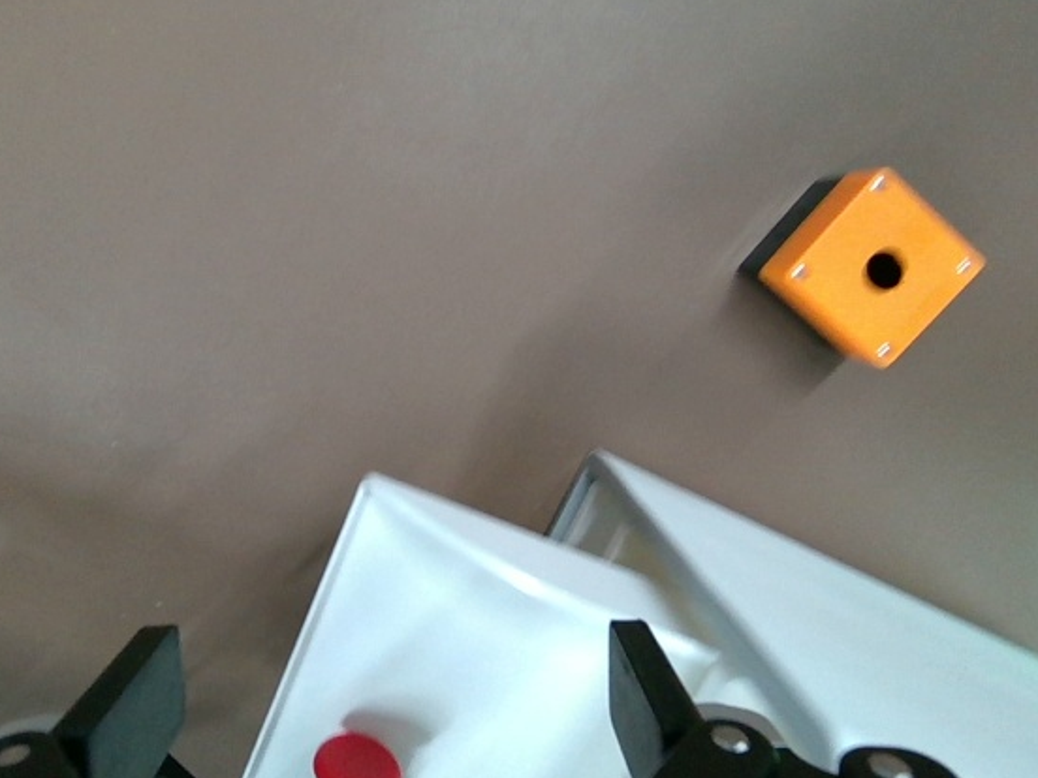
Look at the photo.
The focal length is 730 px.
1. If the red button near 356,771 and the orange-yellow-headed button near 865,264 traded places, would the orange-yellow-headed button near 865,264 then be on the left or right of the red button near 356,771 in the photo?
Options: left | right
left
2. Suppose someone exchanges the positions of the red button near 356,771 and the orange-yellow-headed button near 865,264; where would the red button near 356,771 sit relative to the orange-yellow-headed button near 865,264 in the photo, right or left?
Options: left | right
right
